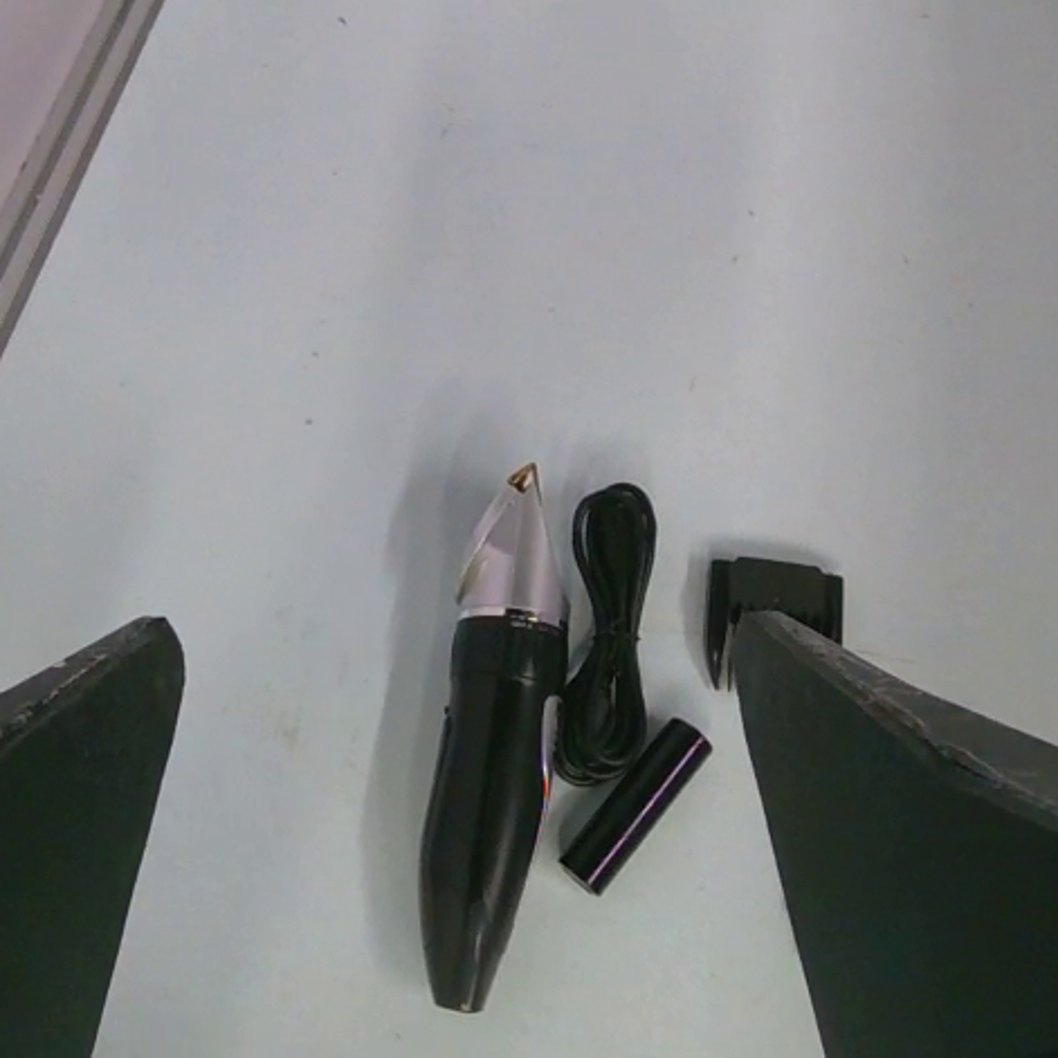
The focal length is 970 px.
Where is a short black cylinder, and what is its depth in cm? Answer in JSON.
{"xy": [634, 805], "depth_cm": 32.6}
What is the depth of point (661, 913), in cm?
32.6
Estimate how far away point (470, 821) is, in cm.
30.7
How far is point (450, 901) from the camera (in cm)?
30.0
